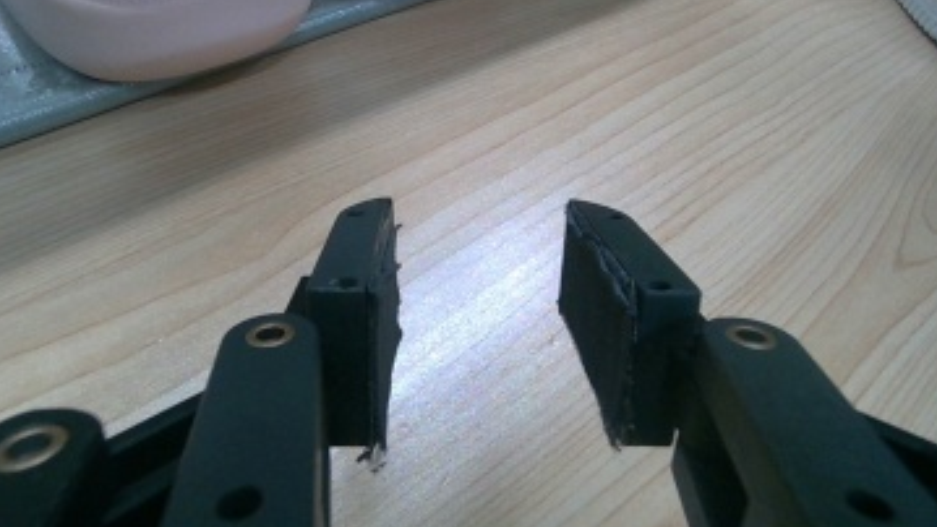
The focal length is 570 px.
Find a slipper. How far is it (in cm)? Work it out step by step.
Location: (142, 11)
Edges: (11, 11), (304, 11)
Apparent size = 304 - 11 = 293 px
Actual size ≈ 8.8 cm
Distance = focal length × actual size / apparent size = 570 × 8.8 / 293 = 17.1 cm
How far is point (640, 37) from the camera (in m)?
0.255
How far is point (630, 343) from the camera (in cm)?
8.2
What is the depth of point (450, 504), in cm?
13.6
